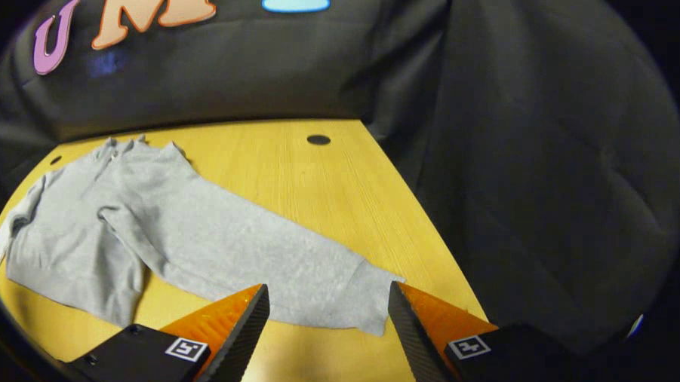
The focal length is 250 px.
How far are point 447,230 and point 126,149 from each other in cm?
102.8

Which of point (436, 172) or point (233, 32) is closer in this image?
point (233, 32)

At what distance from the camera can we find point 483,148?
0.609 m

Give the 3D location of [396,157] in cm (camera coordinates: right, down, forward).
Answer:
(20.3, -13.6, 84.1)

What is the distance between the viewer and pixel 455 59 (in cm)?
60.1

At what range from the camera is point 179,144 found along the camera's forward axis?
48.5 cm

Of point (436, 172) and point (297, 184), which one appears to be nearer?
point (297, 184)

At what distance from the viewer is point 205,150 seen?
46.8cm

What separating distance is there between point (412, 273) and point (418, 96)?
0.649 m

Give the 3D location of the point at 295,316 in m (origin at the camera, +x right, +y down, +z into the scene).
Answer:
(-0.047, 0.155, 0.228)

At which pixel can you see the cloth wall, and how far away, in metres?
[511, 135], 0.511 metres

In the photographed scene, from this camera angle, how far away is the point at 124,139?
0.483 m

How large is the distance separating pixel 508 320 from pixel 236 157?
3.079 feet

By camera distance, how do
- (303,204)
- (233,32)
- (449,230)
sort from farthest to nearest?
(449,230) → (233,32) → (303,204)

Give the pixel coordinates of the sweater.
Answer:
(95, 226)

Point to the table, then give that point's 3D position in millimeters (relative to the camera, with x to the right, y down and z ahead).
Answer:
(329, 196), at (-17, 10, 398)

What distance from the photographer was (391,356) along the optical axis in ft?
0.643

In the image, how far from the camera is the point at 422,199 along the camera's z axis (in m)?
0.911

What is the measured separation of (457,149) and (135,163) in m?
0.885

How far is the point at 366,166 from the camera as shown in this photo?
49.0cm
